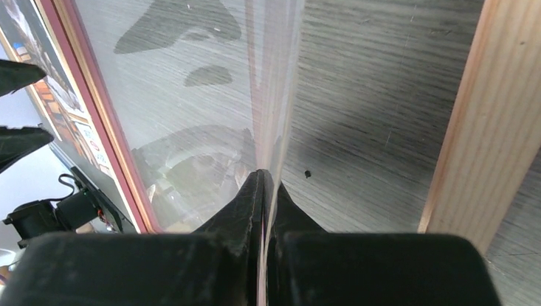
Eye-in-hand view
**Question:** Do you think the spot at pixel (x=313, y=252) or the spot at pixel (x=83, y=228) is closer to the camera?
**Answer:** The spot at pixel (x=313, y=252).

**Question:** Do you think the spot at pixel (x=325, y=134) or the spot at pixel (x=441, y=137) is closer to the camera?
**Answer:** The spot at pixel (x=441, y=137).

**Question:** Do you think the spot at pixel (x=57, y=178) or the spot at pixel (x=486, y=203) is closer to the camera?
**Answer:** The spot at pixel (x=486, y=203).

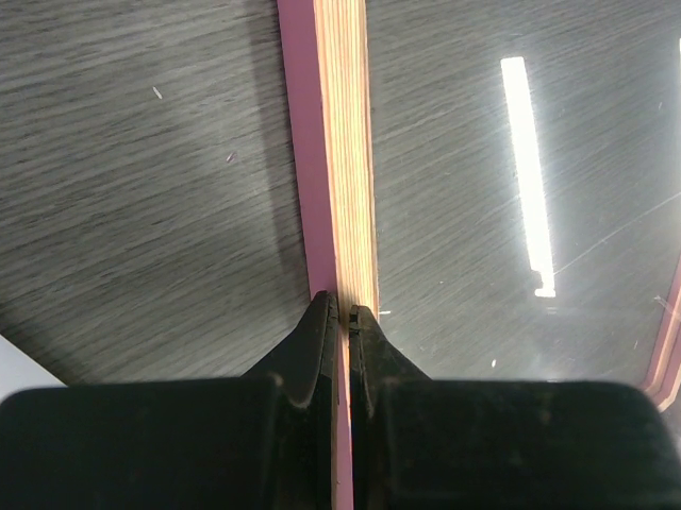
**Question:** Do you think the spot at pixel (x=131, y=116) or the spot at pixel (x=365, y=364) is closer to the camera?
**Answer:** The spot at pixel (x=365, y=364).

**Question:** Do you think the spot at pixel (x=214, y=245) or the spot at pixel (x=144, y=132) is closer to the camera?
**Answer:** The spot at pixel (x=144, y=132).

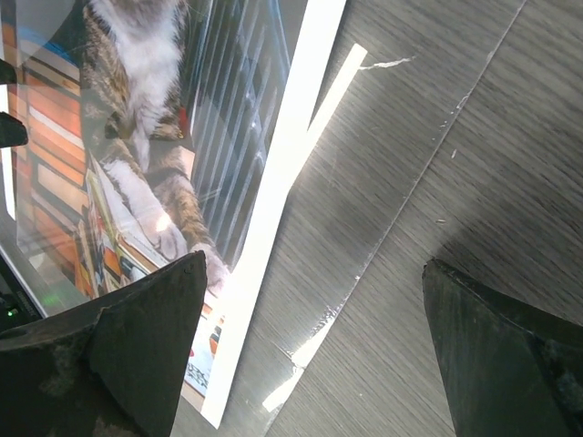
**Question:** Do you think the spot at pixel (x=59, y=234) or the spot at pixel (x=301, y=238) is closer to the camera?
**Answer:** The spot at pixel (x=301, y=238).

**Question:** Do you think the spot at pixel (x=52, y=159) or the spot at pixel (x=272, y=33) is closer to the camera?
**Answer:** The spot at pixel (x=272, y=33).

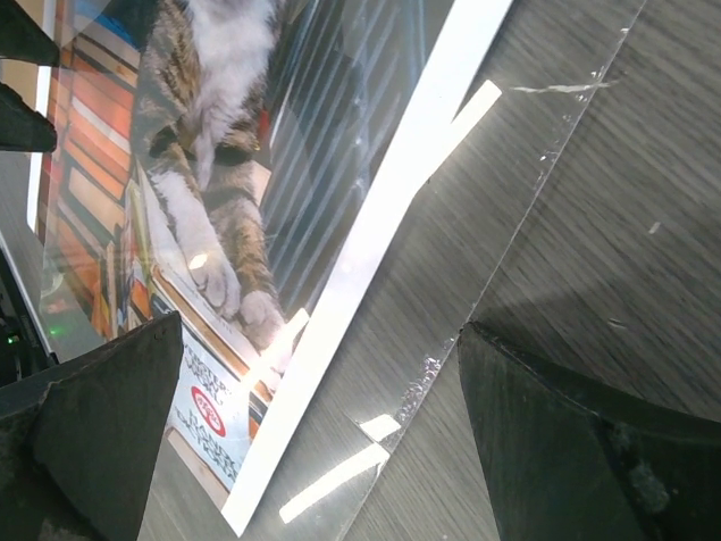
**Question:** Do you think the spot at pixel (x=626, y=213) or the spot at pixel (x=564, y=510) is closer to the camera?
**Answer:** The spot at pixel (x=564, y=510).

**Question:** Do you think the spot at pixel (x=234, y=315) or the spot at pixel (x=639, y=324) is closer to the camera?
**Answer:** The spot at pixel (x=639, y=324).

